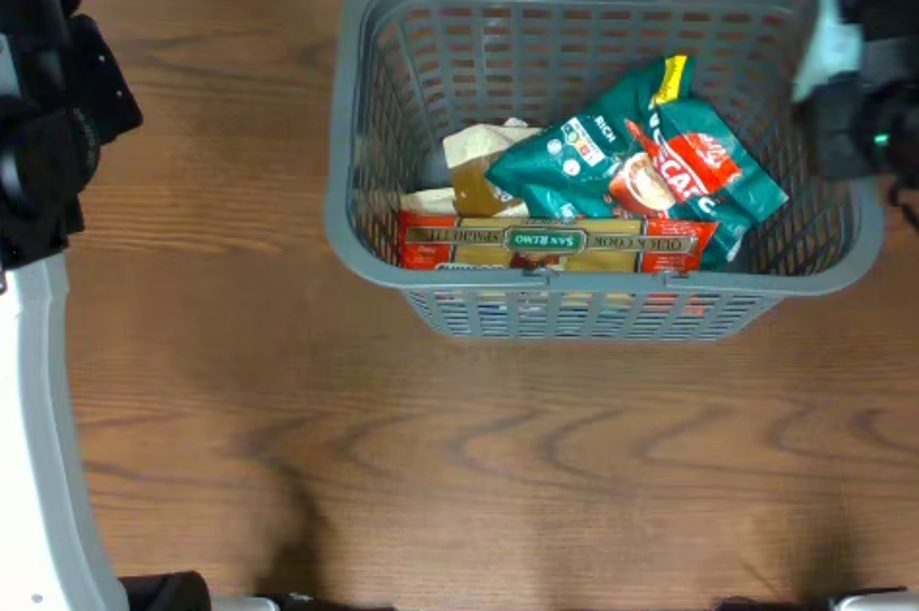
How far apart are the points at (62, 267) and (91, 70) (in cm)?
19.3
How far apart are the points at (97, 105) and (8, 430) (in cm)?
22.9
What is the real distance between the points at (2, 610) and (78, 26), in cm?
32.4
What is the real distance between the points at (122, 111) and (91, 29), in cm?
4.8
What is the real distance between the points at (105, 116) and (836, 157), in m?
0.451
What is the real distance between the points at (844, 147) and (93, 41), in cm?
46.8
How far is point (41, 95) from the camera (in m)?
0.389
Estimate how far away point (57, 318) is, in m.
0.371
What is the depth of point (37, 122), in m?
0.347
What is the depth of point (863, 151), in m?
0.561
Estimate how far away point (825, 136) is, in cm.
57.5
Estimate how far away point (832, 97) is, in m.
0.567
